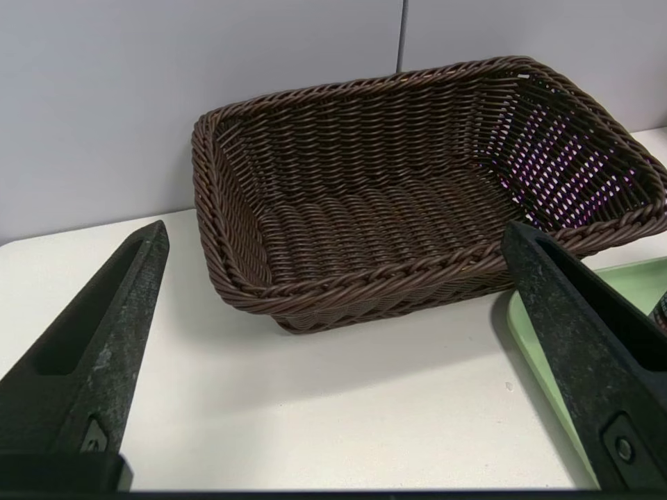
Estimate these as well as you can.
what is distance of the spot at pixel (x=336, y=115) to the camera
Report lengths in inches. roughly 14.7 inches
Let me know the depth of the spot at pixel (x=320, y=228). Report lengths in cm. roughly 39.4 centimetres
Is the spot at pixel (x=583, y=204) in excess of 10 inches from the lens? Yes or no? yes
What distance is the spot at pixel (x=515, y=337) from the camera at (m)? roughly 0.333 metres
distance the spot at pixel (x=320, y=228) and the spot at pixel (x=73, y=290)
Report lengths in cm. roughly 22.0 centimetres
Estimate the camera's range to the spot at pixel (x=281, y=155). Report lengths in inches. roughly 15.1 inches
